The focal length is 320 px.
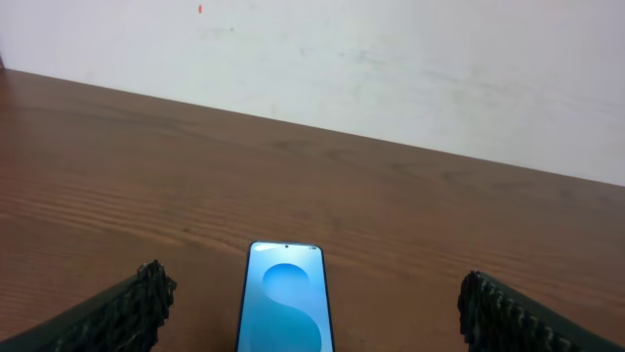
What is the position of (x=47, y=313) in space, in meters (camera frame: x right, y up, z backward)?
(-0.197, -0.101, -0.231)

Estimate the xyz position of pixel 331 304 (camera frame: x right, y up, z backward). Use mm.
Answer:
(15, -116, -287)

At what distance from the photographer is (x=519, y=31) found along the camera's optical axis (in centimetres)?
52.6

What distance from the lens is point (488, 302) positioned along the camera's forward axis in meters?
0.083

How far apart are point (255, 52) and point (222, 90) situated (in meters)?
0.093

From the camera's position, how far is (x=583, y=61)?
553 mm

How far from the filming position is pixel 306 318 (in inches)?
10.25

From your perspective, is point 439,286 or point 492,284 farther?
point 439,286

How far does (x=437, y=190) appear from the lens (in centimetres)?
50.2

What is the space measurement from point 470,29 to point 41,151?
0.649 meters

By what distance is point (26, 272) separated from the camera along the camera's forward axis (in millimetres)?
255

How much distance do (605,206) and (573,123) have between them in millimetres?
165

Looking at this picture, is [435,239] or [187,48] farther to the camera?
[187,48]

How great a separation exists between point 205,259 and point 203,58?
15.26 inches

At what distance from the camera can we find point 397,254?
359mm

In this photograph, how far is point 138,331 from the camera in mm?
85

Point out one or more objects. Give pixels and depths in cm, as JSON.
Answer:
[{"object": "phone", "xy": [284, 303], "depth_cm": 26.8}]

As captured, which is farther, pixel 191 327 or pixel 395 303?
pixel 395 303
